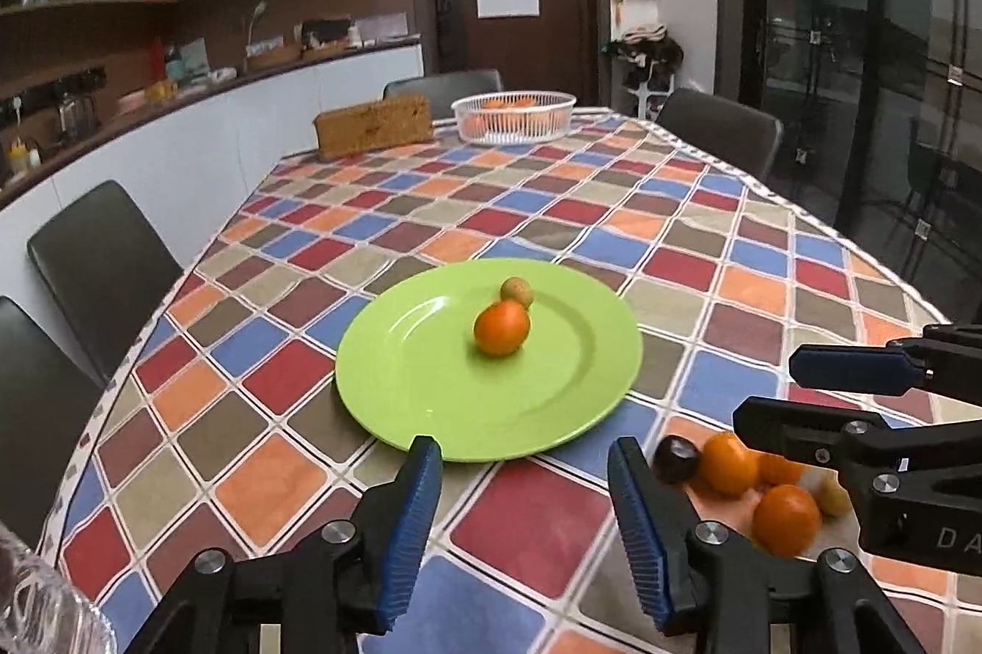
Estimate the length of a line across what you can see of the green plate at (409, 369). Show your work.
Actual size ≈ 21.4 cm
Edges: (336, 360), (640, 360)
Size in pixels = 640 - 336 = 304 px
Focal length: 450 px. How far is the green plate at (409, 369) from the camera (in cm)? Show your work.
Distance = focal length * actual size / size in pixels = 450 * 21.4 / 304 = 31.7 cm
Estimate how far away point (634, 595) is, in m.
0.189
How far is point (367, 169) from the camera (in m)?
0.762
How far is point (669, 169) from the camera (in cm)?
68.6
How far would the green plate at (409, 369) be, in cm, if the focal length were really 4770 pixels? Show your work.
Distance = focal length * actual size / size in pixels = 4770 * 21.4 / 304 = 335.8 cm
